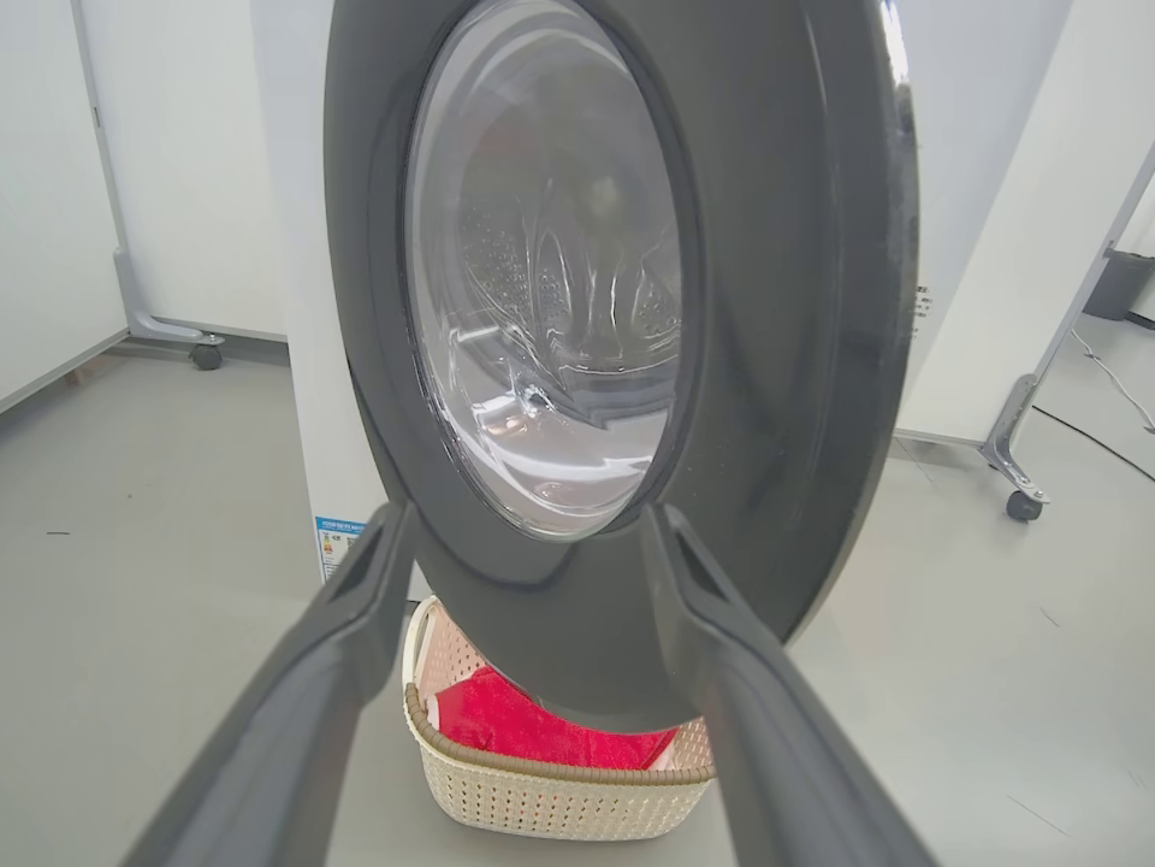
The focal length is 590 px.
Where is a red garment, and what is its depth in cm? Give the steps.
Location: (493, 720)
Endpoints: (439, 693), (650, 764)
Apparent size = √((650 - 439)² + (764 - 693)²) = 223 px
Actual size ≈ 19.3 cm
Depth = focal length · actual size / apparent size = 590 · 19.3 / 223 = 51.1 cm
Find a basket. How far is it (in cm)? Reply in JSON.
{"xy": [515, 796], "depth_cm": 44.7}
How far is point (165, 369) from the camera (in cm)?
123.5
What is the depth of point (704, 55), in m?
0.161
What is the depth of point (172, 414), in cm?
107.4
